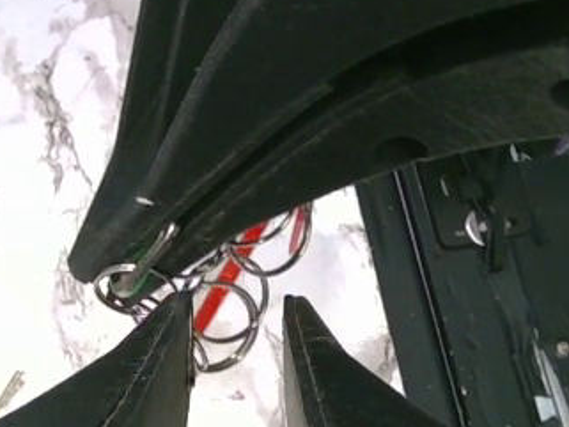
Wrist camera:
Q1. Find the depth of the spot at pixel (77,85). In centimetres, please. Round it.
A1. Approximately 50 centimetres

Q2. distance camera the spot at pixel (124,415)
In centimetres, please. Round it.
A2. Approximately 8 centimetres

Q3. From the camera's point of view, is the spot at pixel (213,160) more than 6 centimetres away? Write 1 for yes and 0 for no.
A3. 1

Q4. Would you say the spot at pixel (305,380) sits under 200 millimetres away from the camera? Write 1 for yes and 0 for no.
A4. 1

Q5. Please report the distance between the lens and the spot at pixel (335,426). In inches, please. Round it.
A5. Approximately 3 inches

